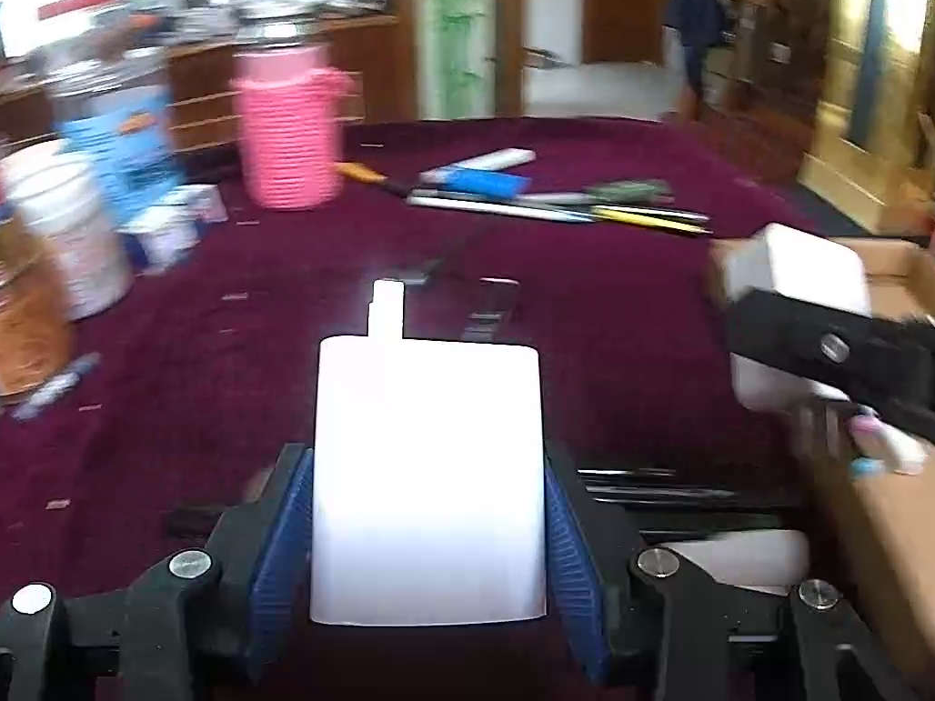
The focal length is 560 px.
* **dist the white charger block near column 427, row 432 to the pink knitted holder near column 286, row 120 (cm):** 39.7
* **more distant of the pink knitted holder / the white charger block near column 427, row 432:** pink knitted holder
* **the white charger block near column 427, row 432 est. width (cm):** 4.4
